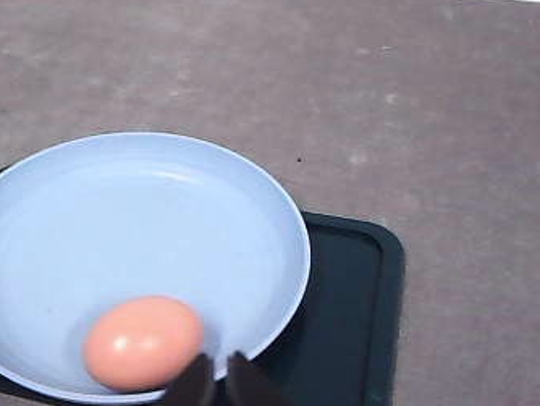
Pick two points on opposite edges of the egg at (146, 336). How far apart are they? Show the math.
Actual size ≈ 5.3 cm
Opposite edges: (101, 382), (181, 302)
Size in the image = √((181 − 101)² + (382 − 302)²) = 113 px
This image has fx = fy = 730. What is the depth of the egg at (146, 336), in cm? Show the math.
Distance = focal length × actual size / size in the image = 730 × 5.3 / 113 = 34.2 cm
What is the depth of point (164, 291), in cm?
41.4
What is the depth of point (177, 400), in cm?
10.3
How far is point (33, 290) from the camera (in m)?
0.408
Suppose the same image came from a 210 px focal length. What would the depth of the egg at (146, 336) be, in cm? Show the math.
Distance = focal length × actual size / size in the image = 210 × 5.3 / 113 = 9.8 cm
